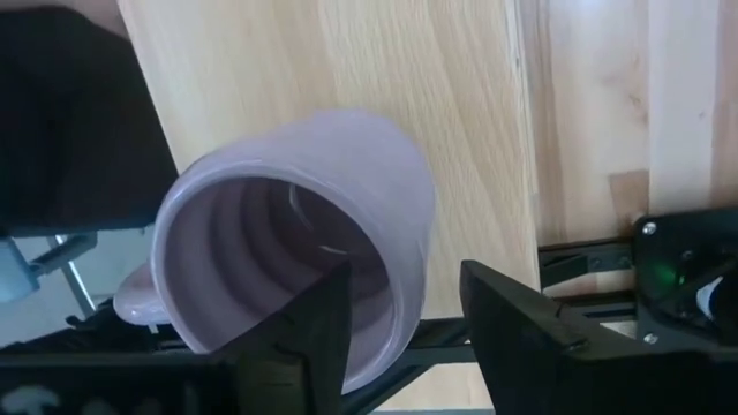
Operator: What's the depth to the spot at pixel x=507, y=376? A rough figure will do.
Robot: Around 8 centimetres.
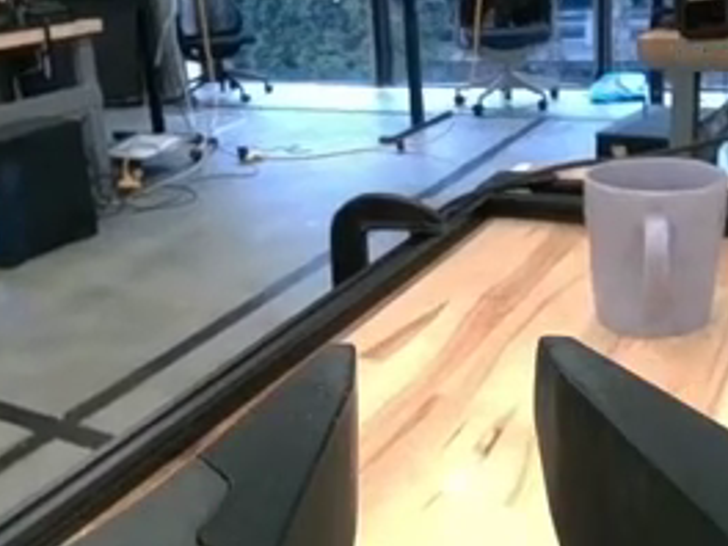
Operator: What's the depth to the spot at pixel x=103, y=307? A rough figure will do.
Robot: Around 296 centimetres.
